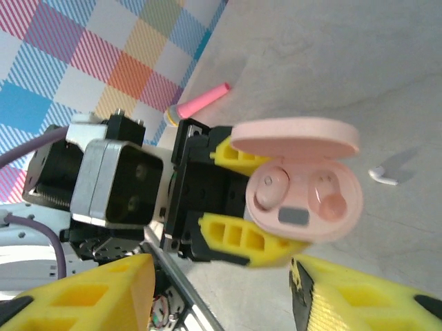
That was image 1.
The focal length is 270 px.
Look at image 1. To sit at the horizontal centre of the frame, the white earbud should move left.
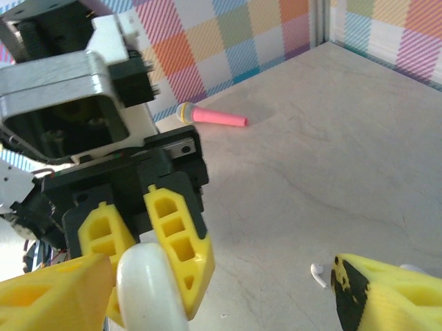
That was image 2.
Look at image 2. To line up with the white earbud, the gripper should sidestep right.
